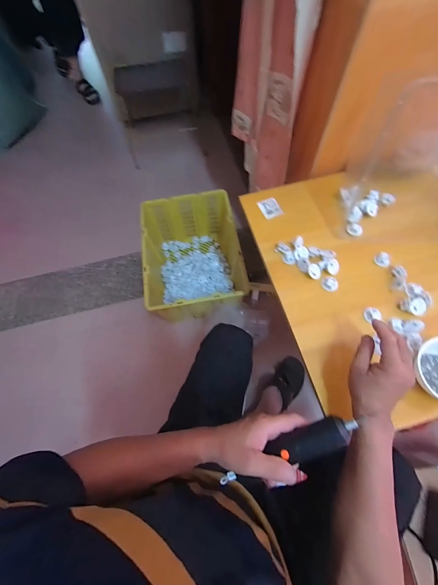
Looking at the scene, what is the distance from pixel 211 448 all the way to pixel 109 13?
176.0cm

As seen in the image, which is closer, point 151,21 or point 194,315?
point 194,315

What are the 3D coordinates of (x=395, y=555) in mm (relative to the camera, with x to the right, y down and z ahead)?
(217, 323, 305)

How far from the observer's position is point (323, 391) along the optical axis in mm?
453

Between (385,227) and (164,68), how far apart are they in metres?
1.424

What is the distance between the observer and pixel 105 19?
3.781 feet

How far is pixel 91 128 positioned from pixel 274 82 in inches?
70.96

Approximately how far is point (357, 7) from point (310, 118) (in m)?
0.195

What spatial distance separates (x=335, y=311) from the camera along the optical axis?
0.528 m

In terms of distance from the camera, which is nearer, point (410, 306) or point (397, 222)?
point (410, 306)

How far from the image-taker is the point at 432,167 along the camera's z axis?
2.038 feet

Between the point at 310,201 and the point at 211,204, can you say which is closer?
the point at 310,201

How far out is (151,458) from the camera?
0.373m

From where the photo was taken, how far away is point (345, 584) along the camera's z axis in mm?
297

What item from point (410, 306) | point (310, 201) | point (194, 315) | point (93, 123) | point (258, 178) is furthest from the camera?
point (93, 123)

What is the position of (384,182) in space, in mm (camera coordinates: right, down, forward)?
(456, -304, 685)

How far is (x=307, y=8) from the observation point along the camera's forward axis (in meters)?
0.450

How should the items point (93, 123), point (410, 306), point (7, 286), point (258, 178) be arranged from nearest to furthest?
point (410, 306) → point (258, 178) → point (7, 286) → point (93, 123)

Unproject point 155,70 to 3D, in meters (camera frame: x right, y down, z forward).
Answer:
(-0.343, -1.193, 1.333)

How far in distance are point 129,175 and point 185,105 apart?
896mm

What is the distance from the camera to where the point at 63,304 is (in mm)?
1081

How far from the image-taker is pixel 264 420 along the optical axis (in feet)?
1.131

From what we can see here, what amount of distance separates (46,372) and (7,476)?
2.900 feet
